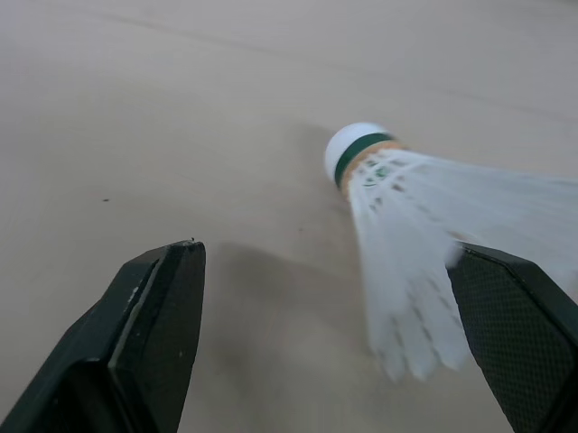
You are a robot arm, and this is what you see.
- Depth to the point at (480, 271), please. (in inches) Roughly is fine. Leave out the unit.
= 3
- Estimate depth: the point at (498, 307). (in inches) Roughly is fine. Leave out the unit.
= 3
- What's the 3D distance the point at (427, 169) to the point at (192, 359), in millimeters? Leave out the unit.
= 97
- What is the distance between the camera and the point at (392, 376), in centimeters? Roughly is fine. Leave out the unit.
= 10
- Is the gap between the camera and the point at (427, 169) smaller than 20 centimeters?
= yes
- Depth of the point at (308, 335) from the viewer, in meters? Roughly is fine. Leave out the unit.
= 0.10
